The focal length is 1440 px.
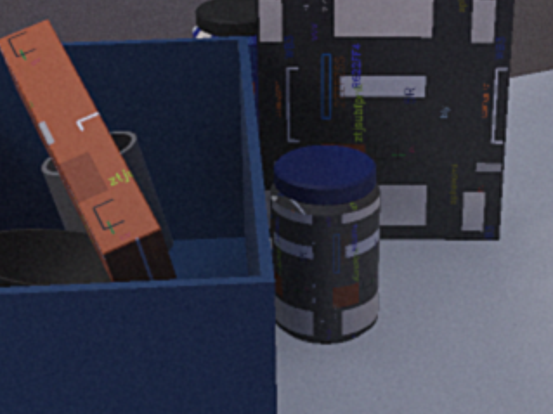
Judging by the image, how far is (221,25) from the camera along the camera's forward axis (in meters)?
1.208

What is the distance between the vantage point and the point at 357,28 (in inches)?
42.47

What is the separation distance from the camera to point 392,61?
3.571ft

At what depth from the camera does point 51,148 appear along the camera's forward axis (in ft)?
2.850

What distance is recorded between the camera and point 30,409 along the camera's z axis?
2.540 ft

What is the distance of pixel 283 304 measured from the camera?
1.011 meters

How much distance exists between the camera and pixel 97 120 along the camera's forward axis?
2.878ft

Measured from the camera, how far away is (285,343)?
1.017 metres

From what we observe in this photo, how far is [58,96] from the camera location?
0.895 metres
